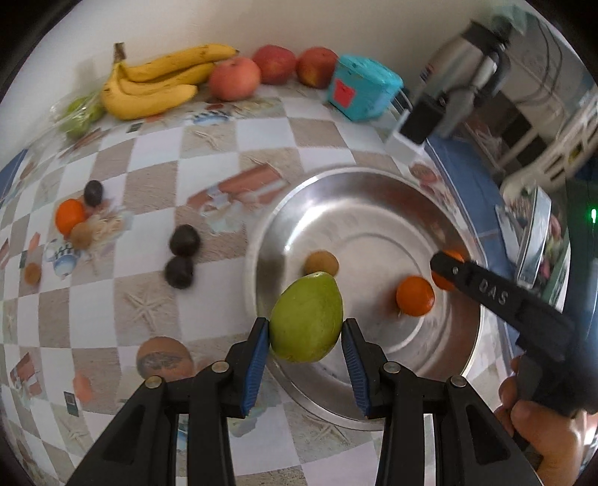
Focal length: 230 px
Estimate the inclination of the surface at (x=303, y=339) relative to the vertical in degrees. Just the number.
74

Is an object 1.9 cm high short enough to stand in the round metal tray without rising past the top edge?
yes

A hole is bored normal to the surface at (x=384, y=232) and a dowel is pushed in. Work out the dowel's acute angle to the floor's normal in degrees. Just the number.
5

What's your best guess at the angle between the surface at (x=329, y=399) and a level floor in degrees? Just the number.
61

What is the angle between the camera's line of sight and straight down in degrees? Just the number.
26

